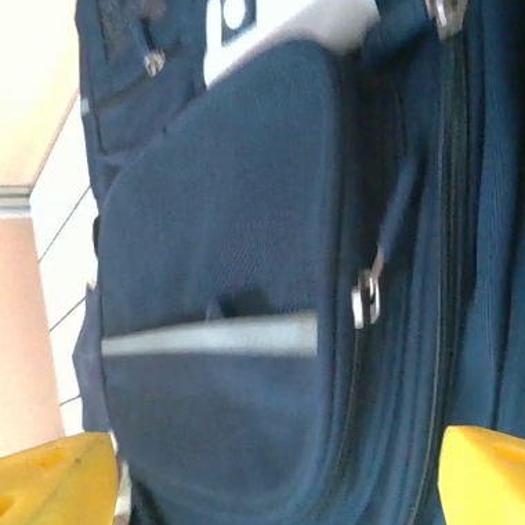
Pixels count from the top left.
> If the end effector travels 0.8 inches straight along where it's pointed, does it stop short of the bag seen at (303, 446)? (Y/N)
Y
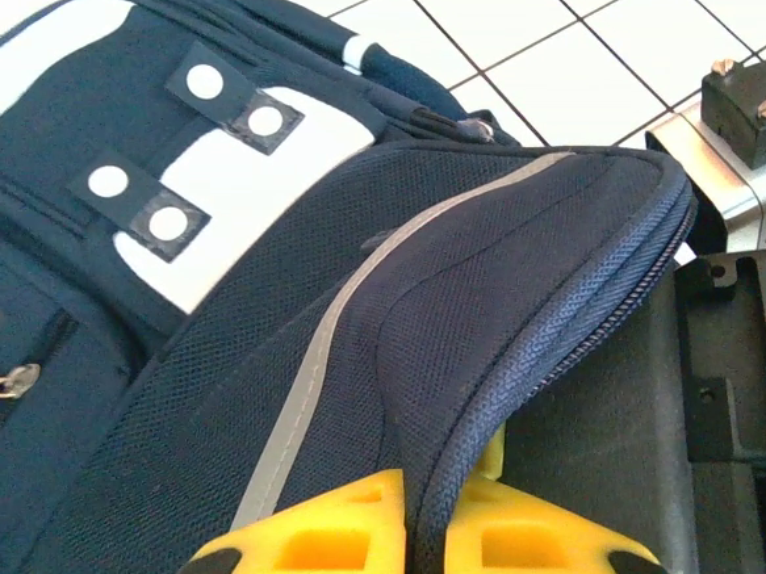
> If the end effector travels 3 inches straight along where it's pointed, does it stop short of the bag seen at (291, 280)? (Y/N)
Y
